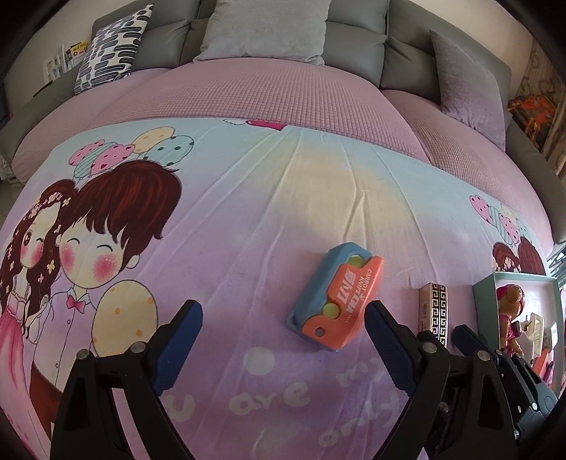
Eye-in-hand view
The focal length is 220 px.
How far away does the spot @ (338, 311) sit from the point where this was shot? around 12.0cm
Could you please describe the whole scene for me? A black gripper reaches over a table covered with a pastel cloth printed with cartoon children. A small block-shaped object with a blue side and an orange patterned face lies on the cloth, and a container of assorted items stands at the right edge. A sofa with cushions is in the background.
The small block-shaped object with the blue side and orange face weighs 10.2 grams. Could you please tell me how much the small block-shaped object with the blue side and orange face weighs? It weighs 10.2 grams.
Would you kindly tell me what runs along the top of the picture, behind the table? It is a sofa with cushions on it.
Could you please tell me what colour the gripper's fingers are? The gripper's fingers are black.
